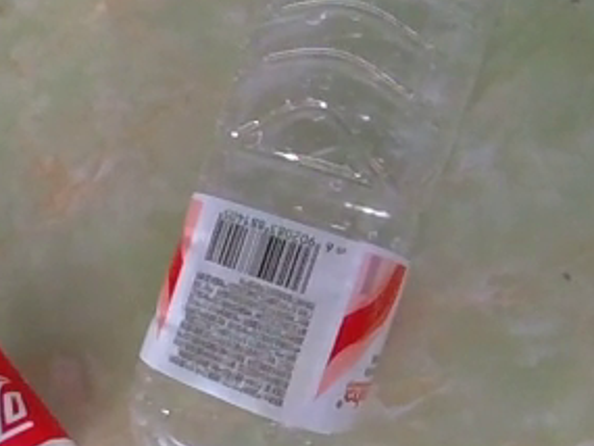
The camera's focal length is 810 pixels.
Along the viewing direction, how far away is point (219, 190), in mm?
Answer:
Somewhere near 215 mm.
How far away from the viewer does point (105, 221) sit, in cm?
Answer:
Depth: 28.8 cm.
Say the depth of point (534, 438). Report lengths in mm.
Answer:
It's 244 mm away.
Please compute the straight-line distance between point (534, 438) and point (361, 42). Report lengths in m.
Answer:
Estimated: 0.123 m.
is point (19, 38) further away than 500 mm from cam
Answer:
No.
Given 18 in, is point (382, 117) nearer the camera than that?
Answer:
Yes.
